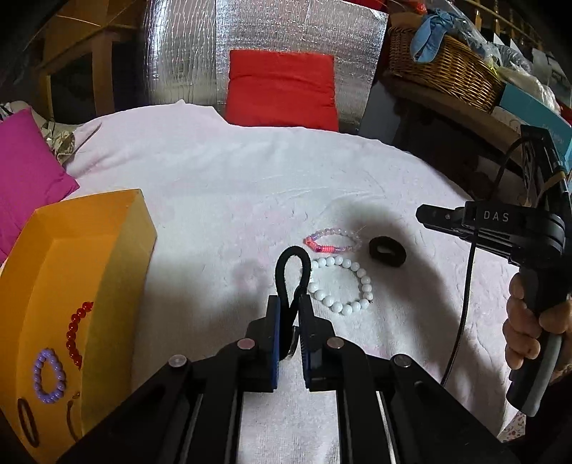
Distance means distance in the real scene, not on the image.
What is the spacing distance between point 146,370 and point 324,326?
0.144 meters

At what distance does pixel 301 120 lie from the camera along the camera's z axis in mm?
631

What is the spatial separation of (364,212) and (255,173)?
0.174 metres

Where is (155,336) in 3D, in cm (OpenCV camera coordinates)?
(-10.7, 7.5, 14.7)

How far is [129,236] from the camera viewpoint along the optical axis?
0.149 metres

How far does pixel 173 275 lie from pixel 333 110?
756mm

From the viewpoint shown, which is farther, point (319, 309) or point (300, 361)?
point (319, 309)

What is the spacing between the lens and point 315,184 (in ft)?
1.053

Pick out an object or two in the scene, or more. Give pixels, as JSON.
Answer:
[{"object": "black ring", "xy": [386, 252]}]

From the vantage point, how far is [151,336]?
0.146m

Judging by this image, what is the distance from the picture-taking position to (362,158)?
0.436m

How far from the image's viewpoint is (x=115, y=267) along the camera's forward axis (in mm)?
125

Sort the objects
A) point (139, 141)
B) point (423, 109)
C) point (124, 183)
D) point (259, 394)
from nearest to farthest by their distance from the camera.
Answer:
point (259, 394) < point (124, 183) < point (139, 141) < point (423, 109)

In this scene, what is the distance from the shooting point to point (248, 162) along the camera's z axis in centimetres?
35.1

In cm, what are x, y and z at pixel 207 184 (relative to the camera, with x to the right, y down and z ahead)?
(-11.3, -8.8, 29.4)

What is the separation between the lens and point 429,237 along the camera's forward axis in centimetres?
27.6

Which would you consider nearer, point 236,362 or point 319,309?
point 236,362

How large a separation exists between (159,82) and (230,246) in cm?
91.3
